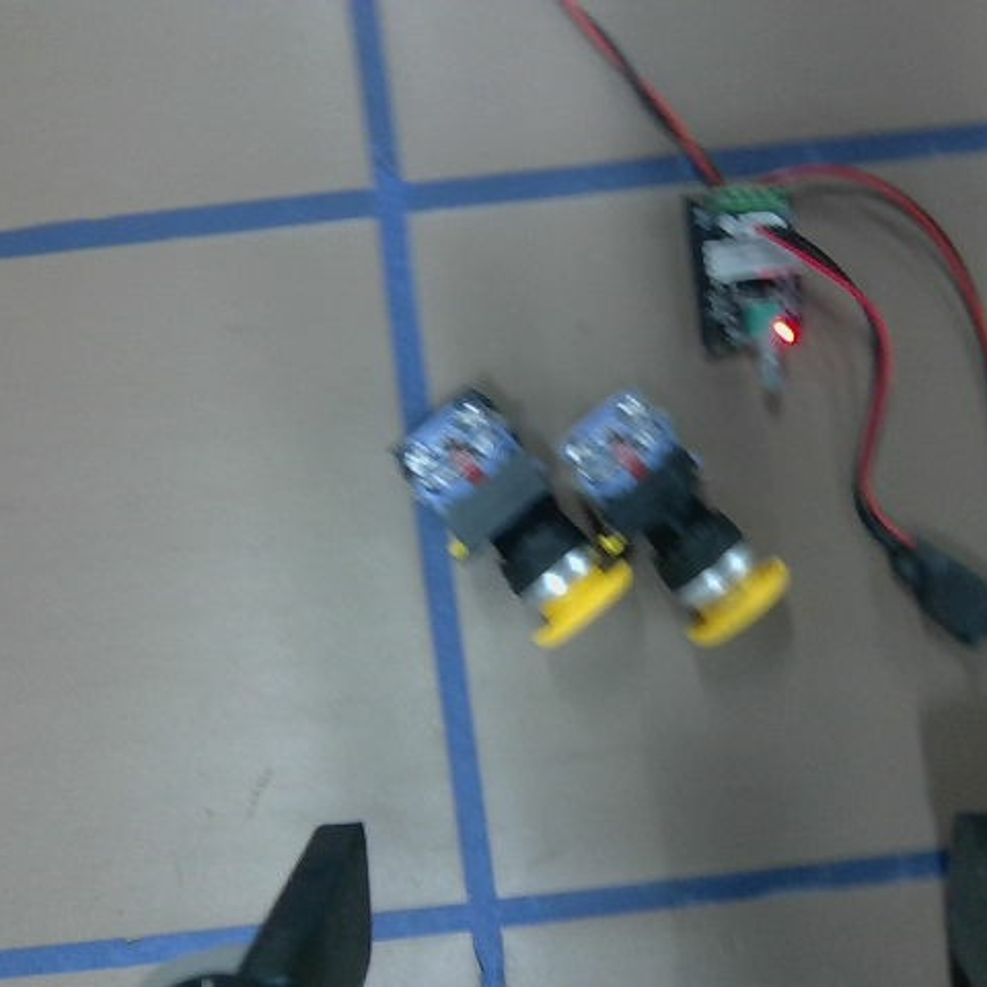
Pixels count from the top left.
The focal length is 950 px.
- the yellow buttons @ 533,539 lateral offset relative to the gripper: Left by 2.7 centimetres.
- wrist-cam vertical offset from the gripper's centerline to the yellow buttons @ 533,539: Up by 2.9 centimetres.
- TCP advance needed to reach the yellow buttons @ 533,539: 13.6 centimetres.
